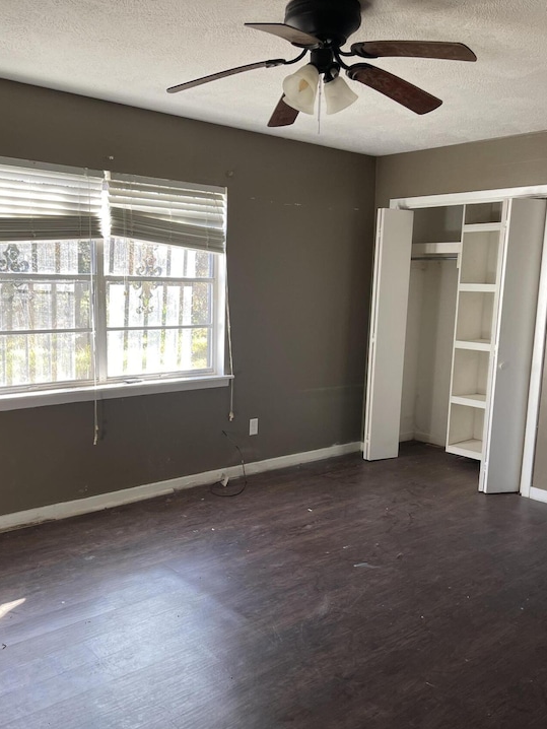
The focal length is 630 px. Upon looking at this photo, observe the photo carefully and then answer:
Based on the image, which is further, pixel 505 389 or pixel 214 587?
pixel 505 389

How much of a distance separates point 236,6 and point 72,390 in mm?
2322

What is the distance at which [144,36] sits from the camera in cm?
268

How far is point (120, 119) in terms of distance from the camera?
3.85 metres

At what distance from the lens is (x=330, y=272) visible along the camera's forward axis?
516 centimetres

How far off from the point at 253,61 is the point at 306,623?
8.45 feet

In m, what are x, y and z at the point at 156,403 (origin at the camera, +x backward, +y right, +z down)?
(-4.20, -0.78, 0.26)

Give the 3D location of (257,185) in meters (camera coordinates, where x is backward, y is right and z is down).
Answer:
(-4.59, -0.12, -1.29)

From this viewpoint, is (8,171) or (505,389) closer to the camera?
(8,171)

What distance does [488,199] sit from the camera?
4701mm

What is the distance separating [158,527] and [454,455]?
288 centimetres

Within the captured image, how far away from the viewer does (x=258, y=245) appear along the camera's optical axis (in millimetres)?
4634

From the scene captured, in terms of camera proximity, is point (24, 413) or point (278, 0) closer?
point (278, 0)

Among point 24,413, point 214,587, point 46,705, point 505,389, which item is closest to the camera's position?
point 46,705

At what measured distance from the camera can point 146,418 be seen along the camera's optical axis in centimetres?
416

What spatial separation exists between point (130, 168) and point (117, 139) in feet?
0.58

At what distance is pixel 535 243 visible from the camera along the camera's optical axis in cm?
436

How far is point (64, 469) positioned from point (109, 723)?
1.96m

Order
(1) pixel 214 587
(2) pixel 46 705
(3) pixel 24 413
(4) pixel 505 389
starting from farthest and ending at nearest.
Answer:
(4) pixel 505 389
(3) pixel 24 413
(1) pixel 214 587
(2) pixel 46 705

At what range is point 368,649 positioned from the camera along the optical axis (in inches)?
101

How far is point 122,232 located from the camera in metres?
3.92

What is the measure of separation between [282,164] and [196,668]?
11.7 ft

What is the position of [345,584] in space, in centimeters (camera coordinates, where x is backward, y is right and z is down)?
(-312, 36, 109)
